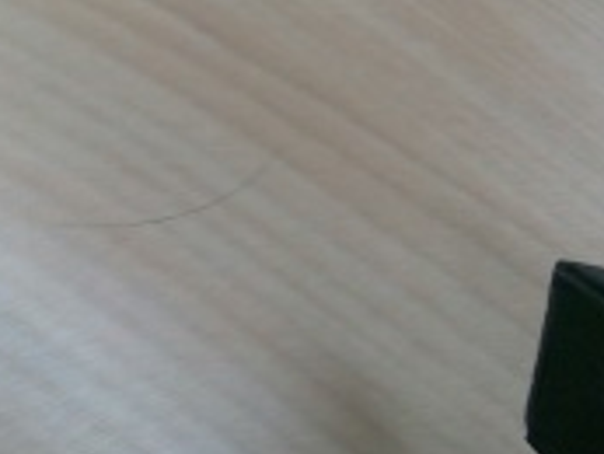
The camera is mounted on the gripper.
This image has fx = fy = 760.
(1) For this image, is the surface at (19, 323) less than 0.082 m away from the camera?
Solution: No.
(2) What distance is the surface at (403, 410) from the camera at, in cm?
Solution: 12.5 cm.
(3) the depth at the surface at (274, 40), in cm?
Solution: 14.4 cm.
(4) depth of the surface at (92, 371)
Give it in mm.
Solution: 108 mm.
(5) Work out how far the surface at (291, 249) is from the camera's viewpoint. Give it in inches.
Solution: 5.0 in.
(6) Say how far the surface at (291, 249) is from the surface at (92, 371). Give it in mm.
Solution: 39 mm.
